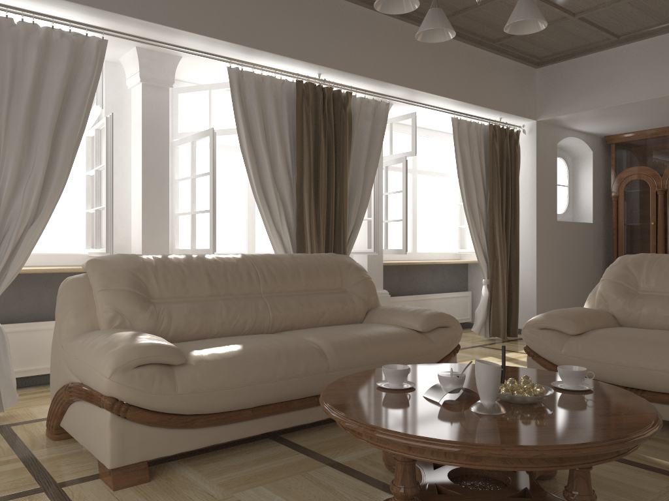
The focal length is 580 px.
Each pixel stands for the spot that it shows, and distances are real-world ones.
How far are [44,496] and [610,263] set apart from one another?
683 cm

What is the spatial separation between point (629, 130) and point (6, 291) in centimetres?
648

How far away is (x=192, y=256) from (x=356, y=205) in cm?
187

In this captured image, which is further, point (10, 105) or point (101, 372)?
point (10, 105)

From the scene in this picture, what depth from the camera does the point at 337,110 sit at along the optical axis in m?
4.59

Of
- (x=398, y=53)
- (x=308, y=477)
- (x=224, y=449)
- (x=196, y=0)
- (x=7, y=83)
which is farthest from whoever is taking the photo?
(x=398, y=53)

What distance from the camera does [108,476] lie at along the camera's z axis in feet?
7.35

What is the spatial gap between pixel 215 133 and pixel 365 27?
4.98 ft

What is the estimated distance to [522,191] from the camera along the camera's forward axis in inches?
248

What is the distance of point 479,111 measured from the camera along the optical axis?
5.75 meters

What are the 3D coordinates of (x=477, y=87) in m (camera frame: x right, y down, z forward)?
(1.36, -1.56, 5.52)

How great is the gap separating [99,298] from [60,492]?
0.89 metres

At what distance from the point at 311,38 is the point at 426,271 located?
3.03 metres

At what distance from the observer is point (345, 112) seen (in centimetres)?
461

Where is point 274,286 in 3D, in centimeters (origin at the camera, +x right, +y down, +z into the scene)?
(-35, 21, 336)

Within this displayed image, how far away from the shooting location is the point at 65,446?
2.70 m

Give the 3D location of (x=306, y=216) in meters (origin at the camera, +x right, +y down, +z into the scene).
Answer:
(-0.21, -0.25, 4.32)

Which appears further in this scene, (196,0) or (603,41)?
(603,41)

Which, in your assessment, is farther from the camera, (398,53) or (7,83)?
(398,53)

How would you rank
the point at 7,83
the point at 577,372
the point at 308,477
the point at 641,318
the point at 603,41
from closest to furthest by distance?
the point at 577,372, the point at 308,477, the point at 7,83, the point at 641,318, the point at 603,41

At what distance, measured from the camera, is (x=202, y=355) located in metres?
2.50

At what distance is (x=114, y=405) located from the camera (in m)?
2.20

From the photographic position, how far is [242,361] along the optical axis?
2551mm
